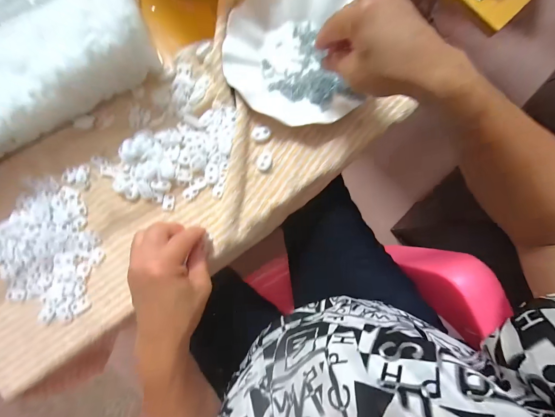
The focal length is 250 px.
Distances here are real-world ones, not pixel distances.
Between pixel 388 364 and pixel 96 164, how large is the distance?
0.350m

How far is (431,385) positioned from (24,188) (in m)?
0.426

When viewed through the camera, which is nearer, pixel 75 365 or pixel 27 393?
pixel 27 393

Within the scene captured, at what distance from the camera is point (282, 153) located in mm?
302

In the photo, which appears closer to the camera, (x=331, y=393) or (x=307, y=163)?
(x=331, y=393)

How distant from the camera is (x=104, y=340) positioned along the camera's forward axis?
14.08 inches

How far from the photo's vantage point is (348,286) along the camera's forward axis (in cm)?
41.9

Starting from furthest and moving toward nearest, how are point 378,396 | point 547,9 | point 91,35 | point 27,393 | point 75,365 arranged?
1. point 547,9
2. point 75,365
3. point 27,393
4. point 91,35
5. point 378,396

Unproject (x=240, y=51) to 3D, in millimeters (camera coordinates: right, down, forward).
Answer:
(-45, -193, 304)

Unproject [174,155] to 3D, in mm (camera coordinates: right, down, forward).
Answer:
(-121, -63, 291)

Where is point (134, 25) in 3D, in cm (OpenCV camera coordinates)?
(-13.2, -16.9, 22.8)

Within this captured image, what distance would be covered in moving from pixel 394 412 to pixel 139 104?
37.6 centimetres

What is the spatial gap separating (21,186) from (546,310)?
50.0 cm

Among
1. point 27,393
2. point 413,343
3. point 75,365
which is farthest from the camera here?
point 75,365

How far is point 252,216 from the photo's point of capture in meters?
0.294

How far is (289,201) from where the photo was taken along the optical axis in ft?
1.006

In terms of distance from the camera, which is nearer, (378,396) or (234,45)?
(378,396)

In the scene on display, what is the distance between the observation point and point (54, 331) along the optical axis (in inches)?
10.74

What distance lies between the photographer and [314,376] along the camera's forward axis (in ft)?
0.629

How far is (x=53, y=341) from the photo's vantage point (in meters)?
0.270

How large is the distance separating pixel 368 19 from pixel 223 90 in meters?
0.169

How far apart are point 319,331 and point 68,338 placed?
26.8 centimetres

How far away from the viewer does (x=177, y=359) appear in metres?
0.218
